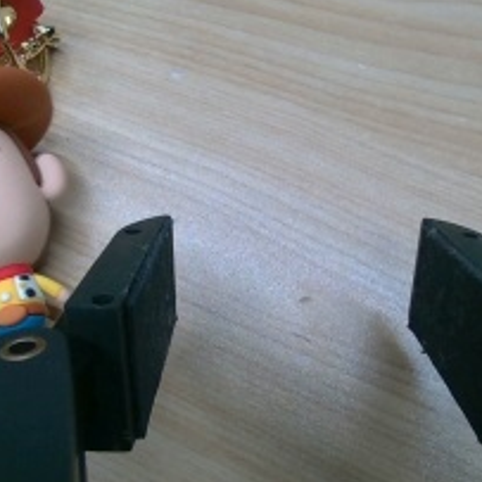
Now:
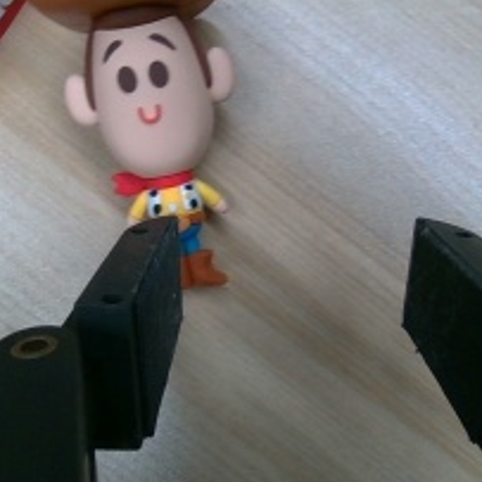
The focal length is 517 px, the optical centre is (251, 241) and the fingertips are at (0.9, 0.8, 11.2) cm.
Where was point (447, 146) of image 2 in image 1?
[285, 205]
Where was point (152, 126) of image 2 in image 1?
out of view
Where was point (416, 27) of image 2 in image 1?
[237, 123]
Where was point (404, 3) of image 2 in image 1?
[223, 109]
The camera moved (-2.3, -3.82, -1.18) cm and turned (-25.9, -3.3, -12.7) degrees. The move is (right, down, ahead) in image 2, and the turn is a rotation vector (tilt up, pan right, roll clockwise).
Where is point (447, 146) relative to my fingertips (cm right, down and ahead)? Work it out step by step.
Match in image 1: (285, 205)
Lens distortion: small
With the camera's turn undone = (285, 205) rotated by (25.9, 3.3, 12.7) degrees = (360, -41)
Parallax in y = -41 - 146 = -187 px
Pixels from centre = -41 - 241 = -282 px
Depth = (focal length * move down - pixels from centre * move ahead) / parallax = (517 * (-3.82) - (-282) * (-1.18)) / (-187) = (-1974.94 - 332.76) / (-187) = -2307.7 / (-187) = 12.3 cm
Right of the camera = (x - centre x) * depth / focal length = (447 - 251) * 12.3 / 517 = 4.7 cm
Down from the camera = (y - centre y) * depth / focal length = (146 - 241) * 12.3 / 517 = -2.3 cm
Offset = (right, down, depth) - fingertips = (4.7, -2.3, 12.3) - (0.9, 0.8, 11.2) = (3.8, -3.1, 1.1) cm
If I closed now, would that point be between the fingertips? no
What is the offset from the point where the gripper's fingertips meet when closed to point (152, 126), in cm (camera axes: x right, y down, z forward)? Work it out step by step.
Match in image 1: out of view, so can't triangulate
Depth ~ 10.3 cm
Right of the camera = (x - centre x) * depth / focal length = (152 - 251) * 10.3 / 517 = -2.0 cm
Down from the camera = (y - centre y) * depth / focal length = (126 - 241) * 10.3 / 517 = -2.3 cm
Offset = (right, down, depth) - fingertips = (-2.0, -2.3, 10.3) - (0.9, 0.8, 11.2) = (-2.9, -3.1, -0.9) cm
If I closed now, would that point be between the fingertips? no
